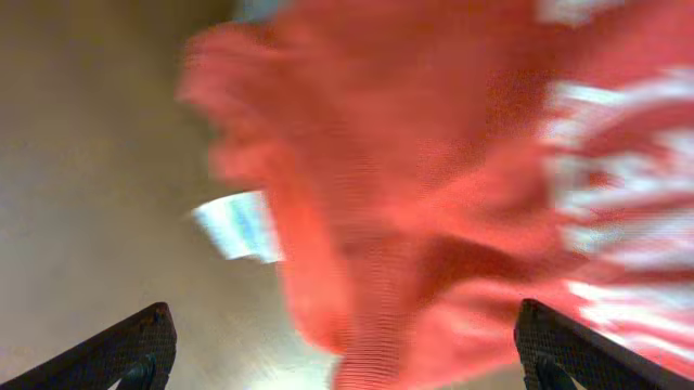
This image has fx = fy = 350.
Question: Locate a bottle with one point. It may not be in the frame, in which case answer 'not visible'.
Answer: not visible

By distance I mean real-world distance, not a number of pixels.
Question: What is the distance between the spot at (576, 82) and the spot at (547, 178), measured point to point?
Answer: 41 millimeters

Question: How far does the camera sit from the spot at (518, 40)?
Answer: 142 millimeters

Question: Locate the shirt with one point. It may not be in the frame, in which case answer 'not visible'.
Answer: (434, 184)

